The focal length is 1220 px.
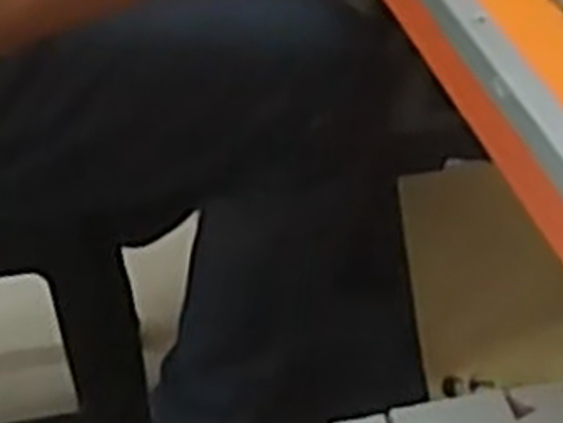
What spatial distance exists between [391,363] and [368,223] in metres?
0.158

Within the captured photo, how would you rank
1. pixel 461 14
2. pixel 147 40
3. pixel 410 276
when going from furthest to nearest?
pixel 410 276 → pixel 147 40 → pixel 461 14

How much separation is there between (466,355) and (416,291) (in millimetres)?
81

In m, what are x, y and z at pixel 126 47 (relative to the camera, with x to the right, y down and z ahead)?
(-0.120, -0.127, 0.951)

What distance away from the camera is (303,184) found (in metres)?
1.070

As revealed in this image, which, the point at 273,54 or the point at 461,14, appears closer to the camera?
the point at 461,14

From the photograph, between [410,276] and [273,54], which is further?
[410,276]

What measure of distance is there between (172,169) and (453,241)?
1.007ft

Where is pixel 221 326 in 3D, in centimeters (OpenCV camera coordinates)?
(-5.7, 11.0, 117.2)

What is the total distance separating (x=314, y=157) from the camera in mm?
1059

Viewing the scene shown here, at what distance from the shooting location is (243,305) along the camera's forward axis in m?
1.143

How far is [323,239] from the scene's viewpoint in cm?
112.9

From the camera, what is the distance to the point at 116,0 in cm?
87.4

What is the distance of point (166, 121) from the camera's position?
100.9 cm

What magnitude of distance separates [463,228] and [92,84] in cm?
41.0

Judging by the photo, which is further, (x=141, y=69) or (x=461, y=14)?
(x=141, y=69)

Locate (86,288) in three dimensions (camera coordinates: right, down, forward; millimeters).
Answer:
(-196, 77, 1243)

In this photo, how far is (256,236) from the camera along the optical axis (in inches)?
42.96

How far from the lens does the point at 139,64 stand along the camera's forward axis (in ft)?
3.161

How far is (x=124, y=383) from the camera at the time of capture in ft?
4.263

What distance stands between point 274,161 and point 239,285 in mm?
152

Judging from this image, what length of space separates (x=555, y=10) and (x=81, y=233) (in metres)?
0.637

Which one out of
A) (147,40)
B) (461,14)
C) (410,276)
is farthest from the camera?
(410,276)
